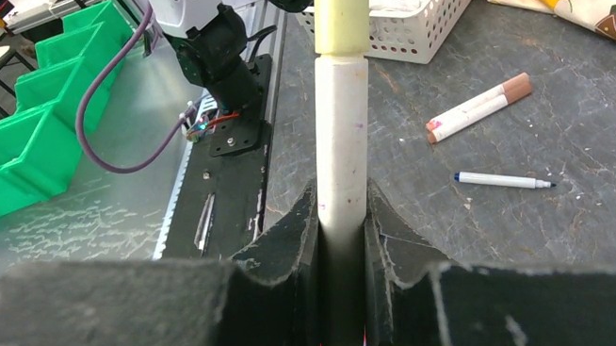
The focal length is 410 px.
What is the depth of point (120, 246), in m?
0.48
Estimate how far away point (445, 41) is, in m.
0.54
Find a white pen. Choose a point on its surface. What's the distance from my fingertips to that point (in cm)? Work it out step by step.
Where the fingertips would meet: at (344, 186), depth ≈ 15.0 cm
White pen: at (468, 177), depth ≈ 38.2 cm
Forward = object depth − fingertip depth = 38.2 − 15.0 = 23.2 cm
Right of the fingertips ≈ 11.4 cm
Down from the fingertips ≈ 1.8 cm
Straight-line distance = √(forward² + right² + down²) = √(23.2² + 11.4² + 1.8²) = 25.9 cm
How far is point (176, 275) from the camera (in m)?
0.03
